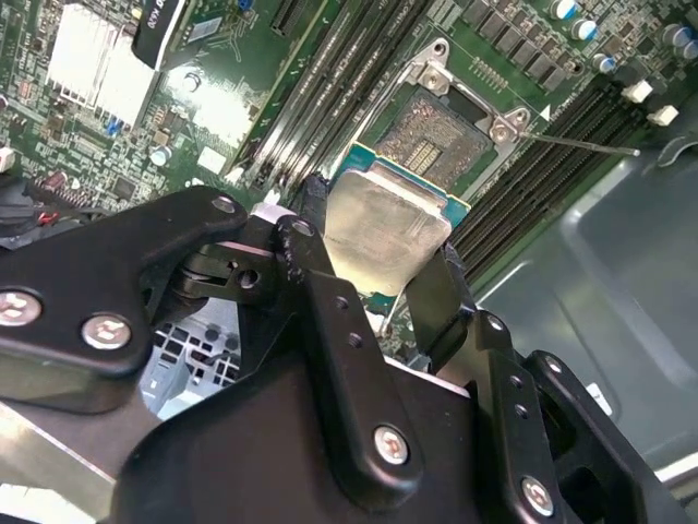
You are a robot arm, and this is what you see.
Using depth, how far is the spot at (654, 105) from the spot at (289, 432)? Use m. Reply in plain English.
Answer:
Between the spot at (654, 105) and the spot at (289, 432), the distance is 0.232 m.
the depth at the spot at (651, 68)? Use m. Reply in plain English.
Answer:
The spot at (651, 68) sits 0.209 m from the camera.
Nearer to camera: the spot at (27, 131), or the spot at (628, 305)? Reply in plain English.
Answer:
Between the spot at (27, 131) and the spot at (628, 305), the lens is nearest to the spot at (628, 305).
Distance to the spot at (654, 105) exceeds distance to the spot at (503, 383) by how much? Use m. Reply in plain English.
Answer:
The extra depth of the spot at (654, 105) over the spot at (503, 383) is 0.113 m.
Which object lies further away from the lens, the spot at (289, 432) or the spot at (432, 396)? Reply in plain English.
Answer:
Between the spot at (289, 432) and the spot at (432, 396), the more distant from the lens is the spot at (432, 396).
